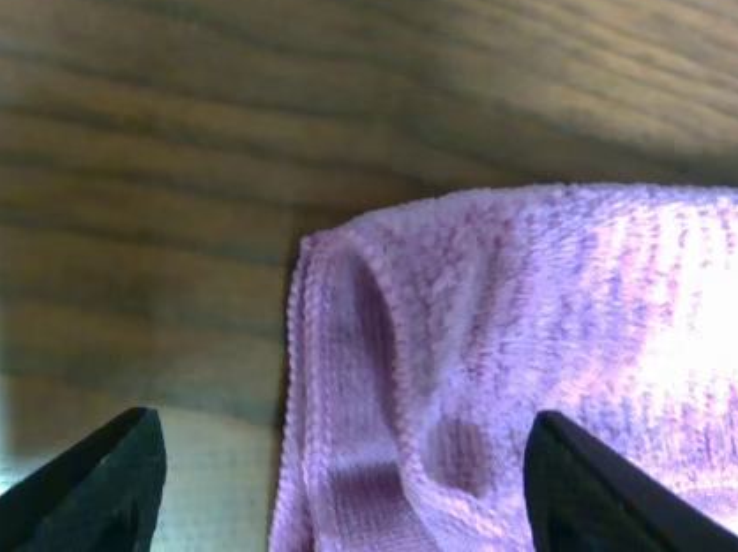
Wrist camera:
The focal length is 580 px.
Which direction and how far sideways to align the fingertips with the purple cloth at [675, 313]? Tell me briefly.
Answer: Just about 8.5 centimeters right.
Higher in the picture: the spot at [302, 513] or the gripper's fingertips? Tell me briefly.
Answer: The gripper's fingertips are higher in the picture.
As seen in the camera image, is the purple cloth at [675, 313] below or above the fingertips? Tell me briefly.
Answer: In the camera image, the purple cloth at [675, 313] is above the fingertips.
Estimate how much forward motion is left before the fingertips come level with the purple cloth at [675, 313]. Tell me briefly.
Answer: Approx. 5.0 centimeters.
